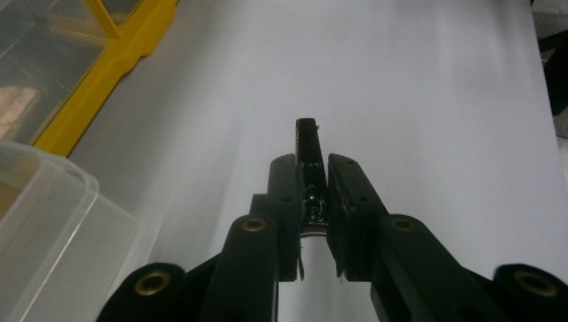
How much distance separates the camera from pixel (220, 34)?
Approximately 10.2 inches.

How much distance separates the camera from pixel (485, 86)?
Approximately 9.8 inches.

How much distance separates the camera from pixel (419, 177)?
Approximately 8.2 inches.

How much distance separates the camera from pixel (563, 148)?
Approximately 9.2 inches.

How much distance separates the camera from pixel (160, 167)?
Approximately 7.9 inches.

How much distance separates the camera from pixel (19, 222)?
Approximately 3.2 inches.

